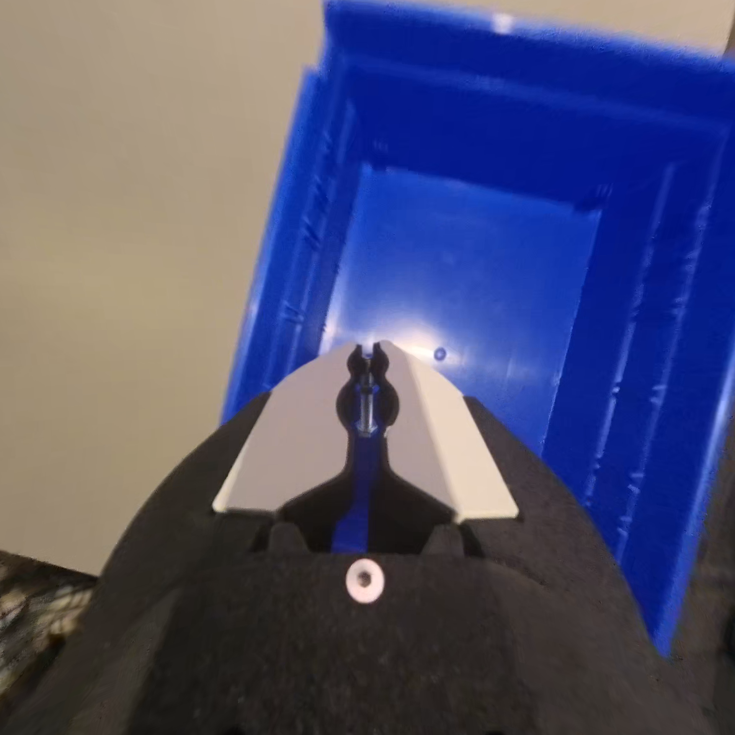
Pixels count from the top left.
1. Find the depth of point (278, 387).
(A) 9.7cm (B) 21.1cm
(A) 9.7cm
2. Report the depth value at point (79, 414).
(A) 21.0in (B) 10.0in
(B) 10.0in
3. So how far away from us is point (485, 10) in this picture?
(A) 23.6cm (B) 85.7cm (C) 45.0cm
(A) 23.6cm
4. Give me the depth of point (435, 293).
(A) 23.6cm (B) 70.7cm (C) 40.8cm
(A) 23.6cm
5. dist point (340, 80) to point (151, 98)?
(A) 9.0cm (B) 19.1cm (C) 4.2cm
(B) 19.1cm
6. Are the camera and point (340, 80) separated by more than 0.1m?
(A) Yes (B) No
(A) Yes
